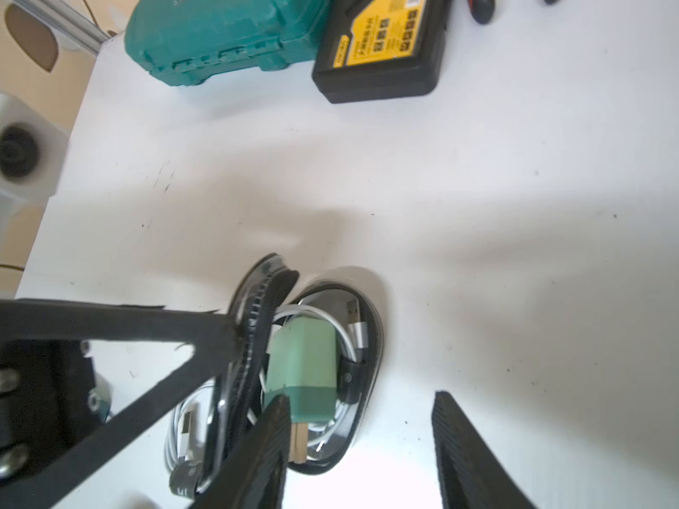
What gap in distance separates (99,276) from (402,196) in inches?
14.28

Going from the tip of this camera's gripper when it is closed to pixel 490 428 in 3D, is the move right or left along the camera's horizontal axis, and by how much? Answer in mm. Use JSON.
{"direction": "right", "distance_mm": 67}

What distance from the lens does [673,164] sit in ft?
0.393

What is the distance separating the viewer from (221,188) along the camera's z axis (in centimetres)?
27.3

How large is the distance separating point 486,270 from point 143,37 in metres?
0.376

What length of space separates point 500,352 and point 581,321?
0.038 meters

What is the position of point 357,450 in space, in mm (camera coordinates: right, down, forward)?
(11, 103, 163)

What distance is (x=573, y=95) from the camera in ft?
0.476

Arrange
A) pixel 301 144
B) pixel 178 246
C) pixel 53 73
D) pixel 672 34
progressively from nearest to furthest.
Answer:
pixel 672 34, pixel 301 144, pixel 178 246, pixel 53 73

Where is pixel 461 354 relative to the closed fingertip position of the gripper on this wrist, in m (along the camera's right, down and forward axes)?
(0.058, 0.000, 0.051)

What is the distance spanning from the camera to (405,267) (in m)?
0.170

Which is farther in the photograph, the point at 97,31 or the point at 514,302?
the point at 97,31

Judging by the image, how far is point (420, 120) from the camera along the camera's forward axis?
18.7 centimetres

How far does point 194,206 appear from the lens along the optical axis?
288 mm

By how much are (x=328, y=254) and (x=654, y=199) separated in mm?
170

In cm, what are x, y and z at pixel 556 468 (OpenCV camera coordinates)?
(9.5, 8.7, 12.0)

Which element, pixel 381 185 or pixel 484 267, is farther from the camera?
pixel 381 185

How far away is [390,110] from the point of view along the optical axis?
20.0cm

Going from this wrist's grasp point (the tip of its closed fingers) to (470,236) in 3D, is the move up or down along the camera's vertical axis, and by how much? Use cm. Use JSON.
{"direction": "up", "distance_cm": 5.9}

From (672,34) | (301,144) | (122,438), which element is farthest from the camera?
(301,144)

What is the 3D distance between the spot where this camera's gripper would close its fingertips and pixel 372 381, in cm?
7.0

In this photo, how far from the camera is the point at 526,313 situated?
0.136 metres

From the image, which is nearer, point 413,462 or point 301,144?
point 413,462

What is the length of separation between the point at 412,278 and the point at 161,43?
315mm

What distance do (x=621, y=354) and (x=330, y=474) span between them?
0.516 feet

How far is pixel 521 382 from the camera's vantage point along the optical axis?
132mm

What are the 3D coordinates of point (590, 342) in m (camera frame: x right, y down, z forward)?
(0.113, 0.037, 0.122)
